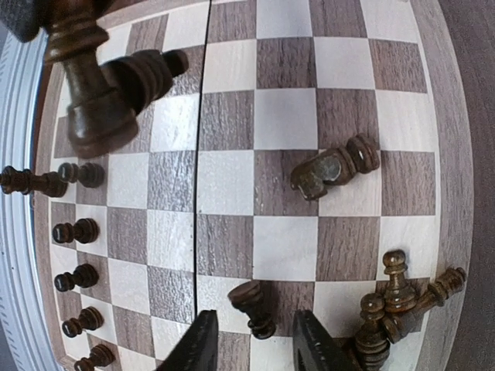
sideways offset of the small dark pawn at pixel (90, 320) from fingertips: 0.103 meters to the left
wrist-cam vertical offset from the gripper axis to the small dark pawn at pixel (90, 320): 0.043 meters down
